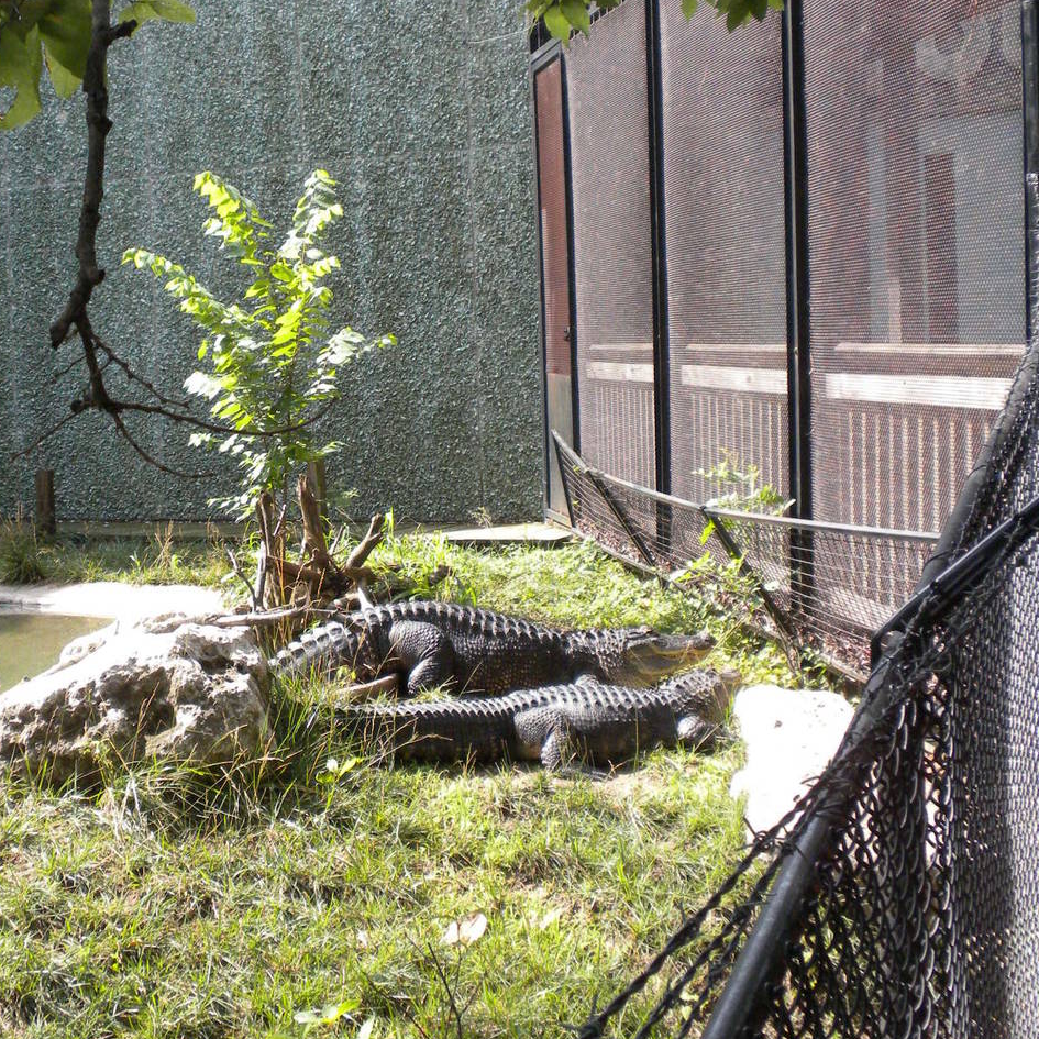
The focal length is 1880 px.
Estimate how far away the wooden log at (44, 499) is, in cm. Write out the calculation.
Endpoints: (43, 467), (46, 540)
Real span ≈ 40.7 cm
Span in pixels = √((46 - 43)² + (540 - 467)²) = 73 px
Distance = focal length · real span / span in pixels = 1880 · 40.7 / 73 = 1048.2 cm
